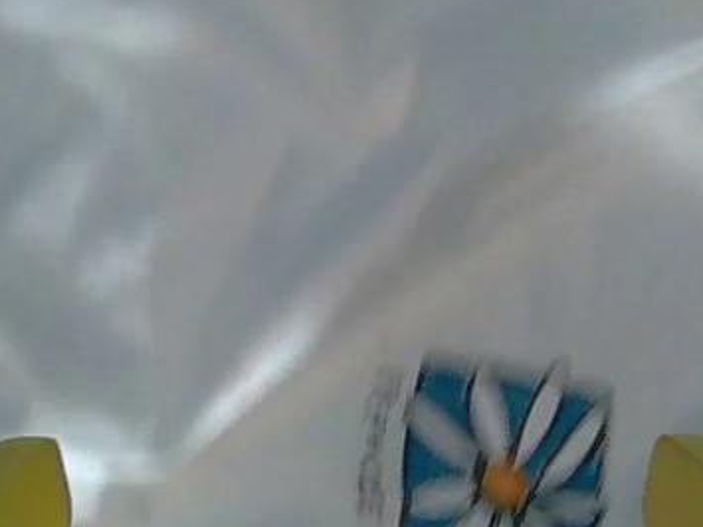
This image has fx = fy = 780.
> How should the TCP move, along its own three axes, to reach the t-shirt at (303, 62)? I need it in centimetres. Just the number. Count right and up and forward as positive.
(-1.9, -2.4, 24.5)
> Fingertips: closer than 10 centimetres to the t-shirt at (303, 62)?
no
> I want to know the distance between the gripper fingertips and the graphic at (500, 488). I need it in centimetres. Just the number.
20.3
